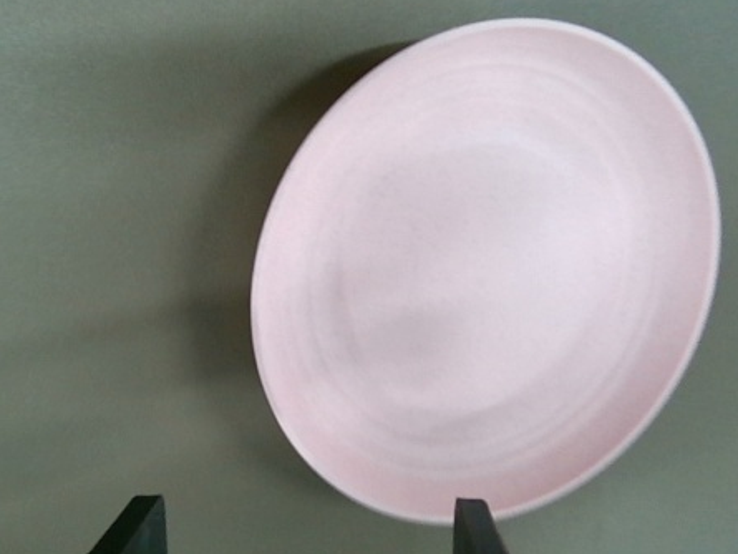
[request] does the pink plate near <485, 267> sit further than 400 millimeters away from the lens
True or false?
[reply] false
[request] For this image, determine the depth of point <627, 340>.
[reply] Roughly 299 millimeters.
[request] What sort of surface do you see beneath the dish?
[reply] A plain grey-green surface
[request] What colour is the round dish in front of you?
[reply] It is pale pink.
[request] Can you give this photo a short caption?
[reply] Empty plate near gripper fingers
[request] Is point <47, 365> or is point <408, 362> the farther one from the camera?
[reply] Point <408, 362> sits farther back.
